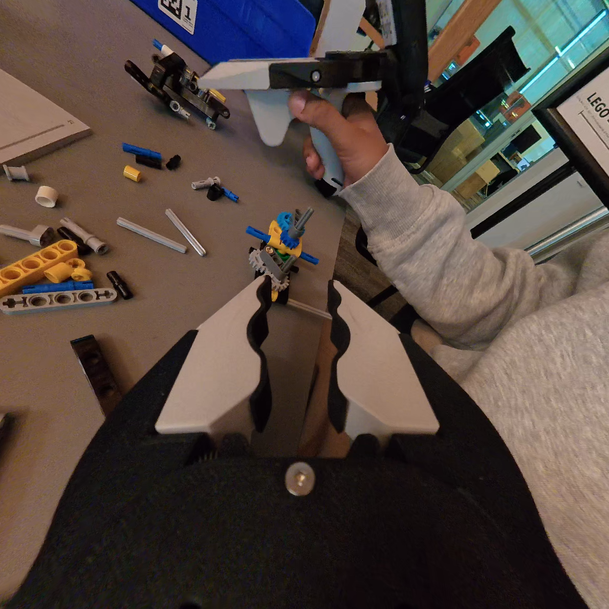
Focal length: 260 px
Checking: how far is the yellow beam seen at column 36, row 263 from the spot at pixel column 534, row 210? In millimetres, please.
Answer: About 3148 millimetres
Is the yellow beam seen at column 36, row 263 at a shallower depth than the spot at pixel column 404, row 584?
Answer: No
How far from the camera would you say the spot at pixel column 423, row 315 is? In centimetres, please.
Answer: About 32.0 centimetres
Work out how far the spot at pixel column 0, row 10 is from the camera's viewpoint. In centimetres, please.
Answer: About 18.2 centimetres
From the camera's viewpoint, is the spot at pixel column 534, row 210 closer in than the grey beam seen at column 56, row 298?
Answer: No
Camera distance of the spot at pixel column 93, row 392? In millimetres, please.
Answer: About 109 millimetres
